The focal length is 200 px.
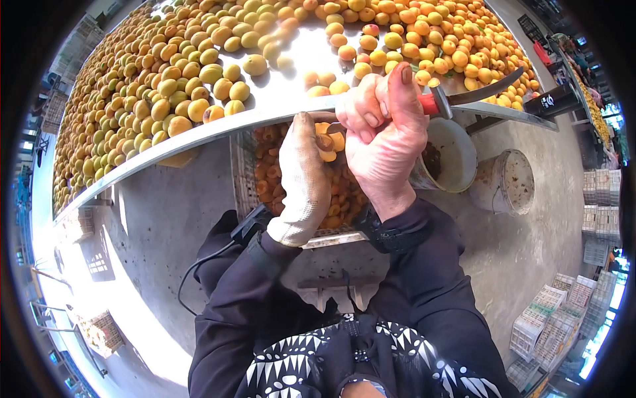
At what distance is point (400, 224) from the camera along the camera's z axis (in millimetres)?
207

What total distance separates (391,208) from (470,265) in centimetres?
87.6

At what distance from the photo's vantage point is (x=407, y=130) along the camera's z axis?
134mm

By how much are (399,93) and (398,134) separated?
0.033m

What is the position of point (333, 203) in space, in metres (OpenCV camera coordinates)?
(0.022, -0.023, 0.570)

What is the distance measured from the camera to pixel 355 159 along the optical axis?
18.9 centimetres

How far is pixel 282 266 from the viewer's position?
0.242 m

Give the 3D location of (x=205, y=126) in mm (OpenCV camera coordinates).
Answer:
(-198, -141, 273)

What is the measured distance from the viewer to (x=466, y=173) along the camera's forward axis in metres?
0.534

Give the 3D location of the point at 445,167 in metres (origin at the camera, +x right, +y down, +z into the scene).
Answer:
(0.441, -0.162, 0.648)

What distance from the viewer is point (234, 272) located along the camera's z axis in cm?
24.5

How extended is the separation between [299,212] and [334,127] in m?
0.101

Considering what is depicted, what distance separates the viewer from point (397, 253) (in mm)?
230

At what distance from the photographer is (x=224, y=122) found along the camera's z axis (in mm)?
272

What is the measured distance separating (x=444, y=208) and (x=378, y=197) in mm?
734

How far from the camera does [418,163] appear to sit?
0.521m
